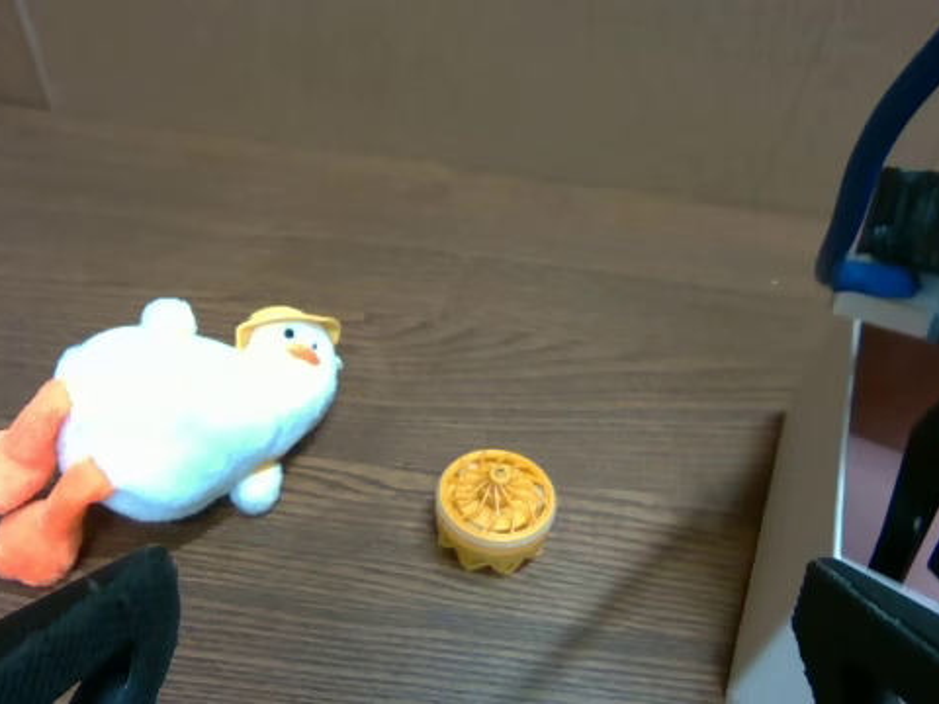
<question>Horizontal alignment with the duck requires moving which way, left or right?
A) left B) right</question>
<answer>A) left</answer>
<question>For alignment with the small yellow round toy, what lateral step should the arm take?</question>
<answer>Right by 0.2 cm.</answer>
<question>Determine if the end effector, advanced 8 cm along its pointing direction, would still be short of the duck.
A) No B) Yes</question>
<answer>B) Yes</answer>
